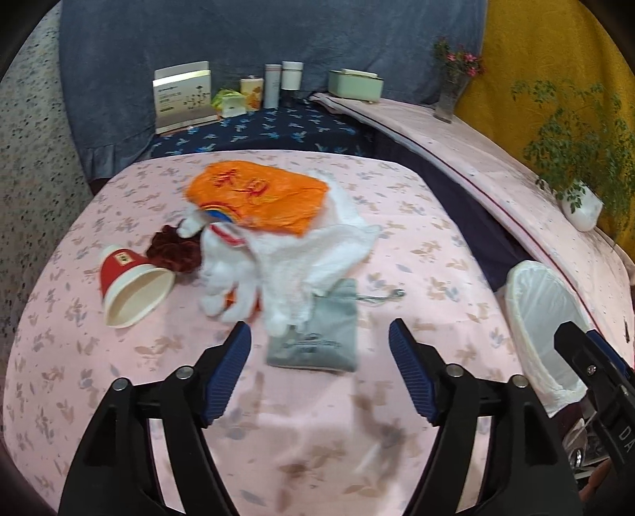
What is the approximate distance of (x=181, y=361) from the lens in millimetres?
173

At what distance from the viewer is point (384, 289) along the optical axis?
0.825 ft

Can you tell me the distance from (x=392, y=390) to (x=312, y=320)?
0.095 metres

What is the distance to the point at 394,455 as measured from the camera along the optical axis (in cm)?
13.8

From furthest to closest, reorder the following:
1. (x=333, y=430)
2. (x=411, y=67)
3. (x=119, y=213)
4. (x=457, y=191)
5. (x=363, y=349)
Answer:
(x=411, y=67), (x=457, y=191), (x=119, y=213), (x=363, y=349), (x=333, y=430)

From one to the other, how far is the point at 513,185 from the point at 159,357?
79.8cm

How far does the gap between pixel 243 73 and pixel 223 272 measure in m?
0.889

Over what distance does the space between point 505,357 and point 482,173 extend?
417 mm

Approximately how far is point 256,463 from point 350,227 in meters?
0.219

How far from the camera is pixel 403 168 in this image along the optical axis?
0.486 meters

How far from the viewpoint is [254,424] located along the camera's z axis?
5.87 inches

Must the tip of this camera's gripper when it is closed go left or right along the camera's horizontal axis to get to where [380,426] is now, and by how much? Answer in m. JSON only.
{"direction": "right", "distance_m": 0.050}

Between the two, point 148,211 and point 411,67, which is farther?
point 411,67

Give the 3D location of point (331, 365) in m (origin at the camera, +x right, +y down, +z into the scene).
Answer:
(0.010, 0.084, 0.177)

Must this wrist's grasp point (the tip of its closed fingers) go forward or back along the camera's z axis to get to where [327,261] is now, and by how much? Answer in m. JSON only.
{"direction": "forward", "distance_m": 0.078}

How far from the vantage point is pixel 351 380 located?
18.3 centimetres

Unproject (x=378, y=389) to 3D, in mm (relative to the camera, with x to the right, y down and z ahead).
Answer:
(50, 109, 178)

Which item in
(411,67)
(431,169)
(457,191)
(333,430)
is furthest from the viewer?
(411,67)

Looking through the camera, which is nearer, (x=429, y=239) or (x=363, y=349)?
(x=363, y=349)

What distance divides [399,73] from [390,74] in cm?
5.5

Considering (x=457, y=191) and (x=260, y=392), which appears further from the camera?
(x=457, y=191)

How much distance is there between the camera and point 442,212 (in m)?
0.369

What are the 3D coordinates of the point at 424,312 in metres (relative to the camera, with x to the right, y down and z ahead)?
(0.112, 0.058, 0.236)

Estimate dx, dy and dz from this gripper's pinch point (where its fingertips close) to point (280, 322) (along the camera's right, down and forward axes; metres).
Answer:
(-0.028, 0.014, 0.046)

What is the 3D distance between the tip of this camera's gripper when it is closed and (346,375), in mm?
87

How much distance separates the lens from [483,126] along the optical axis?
2.864 ft

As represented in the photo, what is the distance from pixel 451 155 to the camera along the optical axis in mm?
481
